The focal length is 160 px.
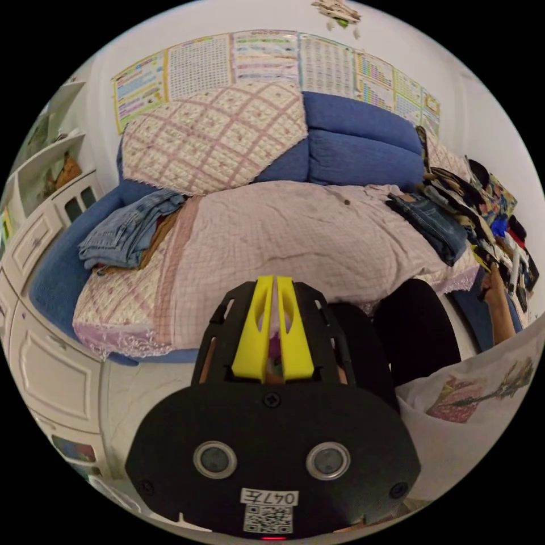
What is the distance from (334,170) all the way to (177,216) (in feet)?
7.735

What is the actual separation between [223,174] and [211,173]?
0.177 metres

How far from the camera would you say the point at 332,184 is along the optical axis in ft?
7.306

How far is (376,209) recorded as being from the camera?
1.730 metres

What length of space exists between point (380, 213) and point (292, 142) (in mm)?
1532

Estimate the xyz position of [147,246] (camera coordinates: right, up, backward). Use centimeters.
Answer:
(-135.4, 32.5, -131.1)

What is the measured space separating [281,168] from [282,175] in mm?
98

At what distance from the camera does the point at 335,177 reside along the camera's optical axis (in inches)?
83.56

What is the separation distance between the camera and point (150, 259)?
1.287m

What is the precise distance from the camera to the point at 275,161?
1.875 meters

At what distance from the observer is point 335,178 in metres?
2.138

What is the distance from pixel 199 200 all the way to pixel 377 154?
2872 mm

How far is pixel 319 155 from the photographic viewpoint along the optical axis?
1.921 m

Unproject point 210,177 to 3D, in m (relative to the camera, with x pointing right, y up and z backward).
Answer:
(-0.920, 1.387, -1.822)

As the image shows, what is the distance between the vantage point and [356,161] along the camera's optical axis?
75.25 inches

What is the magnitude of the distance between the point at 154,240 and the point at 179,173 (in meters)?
1.085

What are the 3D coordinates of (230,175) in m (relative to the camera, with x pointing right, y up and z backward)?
(-0.644, 1.410, -1.872)

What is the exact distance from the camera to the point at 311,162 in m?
2.015
